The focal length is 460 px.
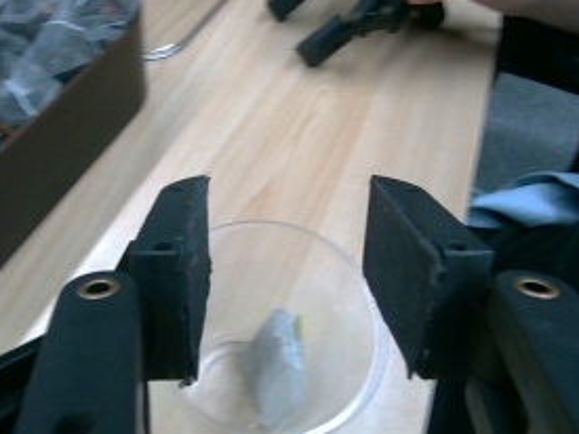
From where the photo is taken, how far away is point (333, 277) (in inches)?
9.95

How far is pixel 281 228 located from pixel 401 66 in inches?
7.70

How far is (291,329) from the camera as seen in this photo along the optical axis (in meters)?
0.217

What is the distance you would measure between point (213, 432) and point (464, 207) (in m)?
0.208

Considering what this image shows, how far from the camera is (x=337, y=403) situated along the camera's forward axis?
21.7 centimetres

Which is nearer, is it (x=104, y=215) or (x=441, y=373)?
(x=441, y=373)

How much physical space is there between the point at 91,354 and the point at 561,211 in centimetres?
38.4

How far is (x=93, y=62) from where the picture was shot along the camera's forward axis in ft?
0.748

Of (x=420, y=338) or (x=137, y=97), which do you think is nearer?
(x=420, y=338)

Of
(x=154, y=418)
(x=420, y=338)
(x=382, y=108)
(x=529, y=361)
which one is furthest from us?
(x=382, y=108)

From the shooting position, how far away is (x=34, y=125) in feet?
0.665

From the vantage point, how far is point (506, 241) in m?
0.352

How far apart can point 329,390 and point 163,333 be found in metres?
0.158

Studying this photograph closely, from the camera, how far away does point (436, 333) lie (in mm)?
84

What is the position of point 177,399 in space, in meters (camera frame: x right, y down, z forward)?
(-0.051, 0.084, 0.205)

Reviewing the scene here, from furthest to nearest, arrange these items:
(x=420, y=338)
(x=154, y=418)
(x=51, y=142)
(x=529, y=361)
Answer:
(x=51, y=142) > (x=154, y=418) > (x=420, y=338) > (x=529, y=361)

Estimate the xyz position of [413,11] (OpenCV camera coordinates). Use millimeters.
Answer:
(108, -180, 411)

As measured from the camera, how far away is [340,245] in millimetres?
269

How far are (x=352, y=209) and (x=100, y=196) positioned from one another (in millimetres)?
151

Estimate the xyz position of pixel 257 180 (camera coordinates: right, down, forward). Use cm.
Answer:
(-2.0, -2.3, 28.6)

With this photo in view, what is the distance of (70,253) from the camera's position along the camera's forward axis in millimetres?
234

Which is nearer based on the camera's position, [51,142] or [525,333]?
[525,333]

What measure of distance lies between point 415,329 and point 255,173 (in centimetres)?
21.2
